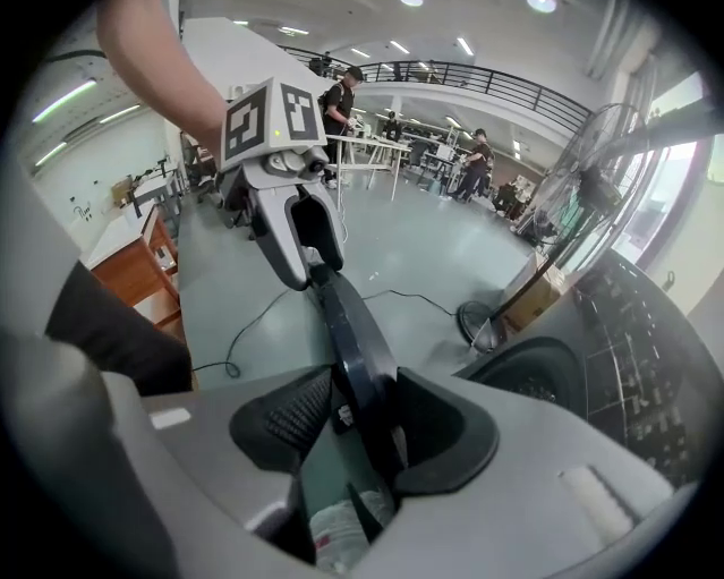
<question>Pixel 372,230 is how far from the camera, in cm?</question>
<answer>161.3</answer>
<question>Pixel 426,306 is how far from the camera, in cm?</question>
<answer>109.7</answer>
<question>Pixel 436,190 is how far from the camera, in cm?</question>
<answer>313.0</answer>
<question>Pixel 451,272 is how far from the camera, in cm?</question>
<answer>140.8</answer>
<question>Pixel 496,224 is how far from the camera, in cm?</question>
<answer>282.2</answer>
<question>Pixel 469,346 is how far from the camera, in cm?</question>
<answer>93.0</answer>
